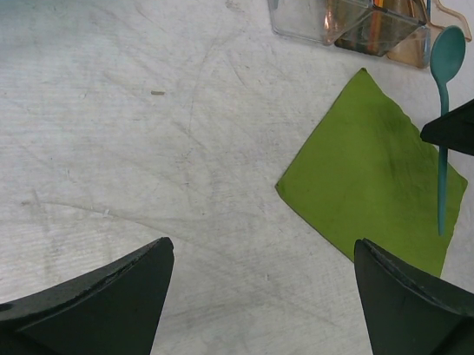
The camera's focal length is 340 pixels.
Query: Would the lime-green square paper napkin at (361,180) have to move leftward in the picture to reach its centre?
Result: Yes
Query: If you stood where the camera is, facing the same way, which way, left or right, would you turn your head to look straight at the lime-green square paper napkin at (361,180)?
Result: Right
